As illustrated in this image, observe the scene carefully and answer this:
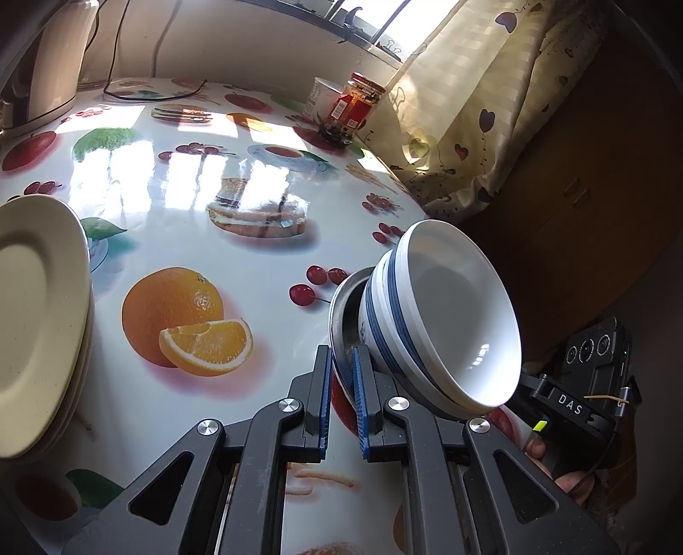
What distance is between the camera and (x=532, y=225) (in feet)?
2.518

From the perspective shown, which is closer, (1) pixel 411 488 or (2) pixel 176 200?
(1) pixel 411 488

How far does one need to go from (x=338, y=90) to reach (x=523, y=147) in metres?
0.790

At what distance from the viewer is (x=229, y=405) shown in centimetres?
11.9

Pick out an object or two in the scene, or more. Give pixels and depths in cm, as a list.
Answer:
- nested white bowls (452,316): 16.2 cm

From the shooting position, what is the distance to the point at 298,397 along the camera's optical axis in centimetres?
8.3

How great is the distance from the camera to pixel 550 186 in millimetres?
680

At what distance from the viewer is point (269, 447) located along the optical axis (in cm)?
5.8

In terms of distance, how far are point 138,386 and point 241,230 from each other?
136 mm

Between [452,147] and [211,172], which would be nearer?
[211,172]

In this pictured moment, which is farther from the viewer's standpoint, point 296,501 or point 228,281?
point 228,281

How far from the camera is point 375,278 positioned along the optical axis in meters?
0.124

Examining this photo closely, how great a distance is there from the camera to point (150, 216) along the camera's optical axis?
15.2 centimetres

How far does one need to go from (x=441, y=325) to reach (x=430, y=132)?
53.0cm

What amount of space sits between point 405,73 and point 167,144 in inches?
21.72

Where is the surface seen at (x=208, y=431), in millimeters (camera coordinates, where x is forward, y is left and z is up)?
(62, 38, -43)

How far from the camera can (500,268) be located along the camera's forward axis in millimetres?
889

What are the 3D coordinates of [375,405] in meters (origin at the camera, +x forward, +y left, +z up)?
(0.077, -0.011, -0.038)
